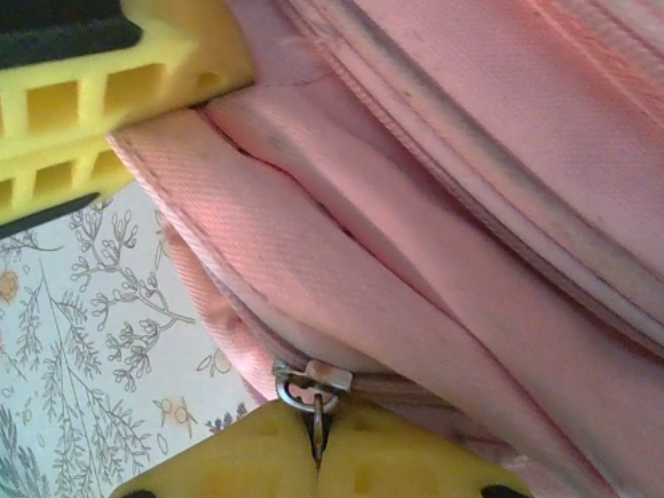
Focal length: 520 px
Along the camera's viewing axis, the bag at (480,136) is 8.3 cm out.
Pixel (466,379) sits 7.7 cm from the camera.
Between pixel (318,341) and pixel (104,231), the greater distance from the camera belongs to pixel (104,231).
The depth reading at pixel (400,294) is 8.0 cm.
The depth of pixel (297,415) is 8.5 cm.
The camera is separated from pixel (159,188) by 8.4 cm.
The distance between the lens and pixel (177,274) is 22.9 cm.
